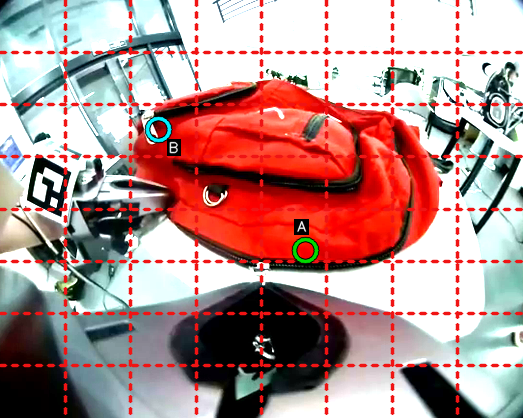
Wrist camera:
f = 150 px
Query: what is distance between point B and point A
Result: About 20.8 cm.
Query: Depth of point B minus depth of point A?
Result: About 4.1 cm.
